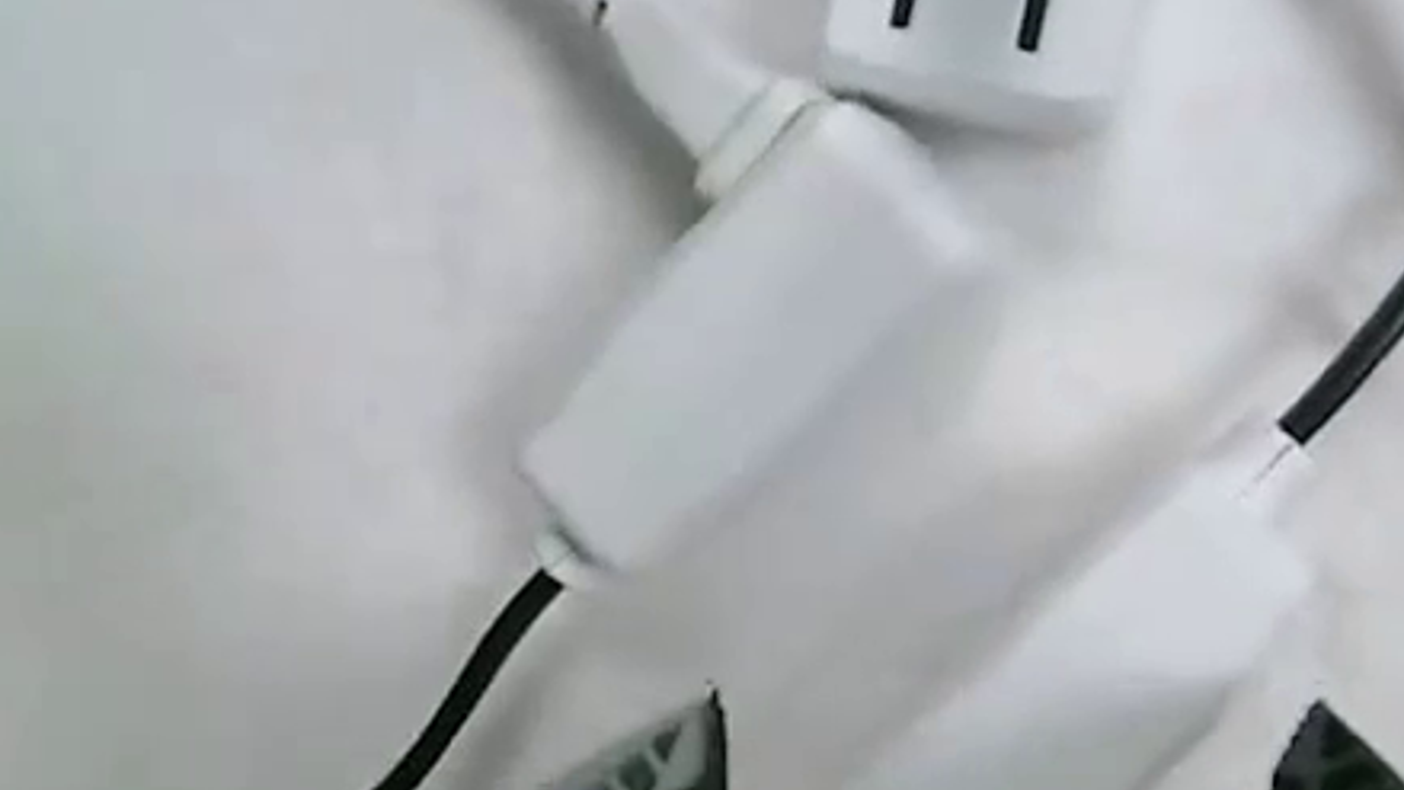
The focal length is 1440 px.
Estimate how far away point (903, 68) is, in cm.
13.3
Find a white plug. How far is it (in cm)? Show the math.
Location: (1066, 689)
Endpoints: (1033, 612), (1172, 762)
Apparent size = √((1172 - 1033)² + (762 - 612)²) = 205 px
Physical size ≈ 2.0 cm
Distance from the camera = focal length × physical size / apparent size = 1440 × 2.0 / 205 = 14.0 cm
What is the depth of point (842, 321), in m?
0.139
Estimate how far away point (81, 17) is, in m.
0.170
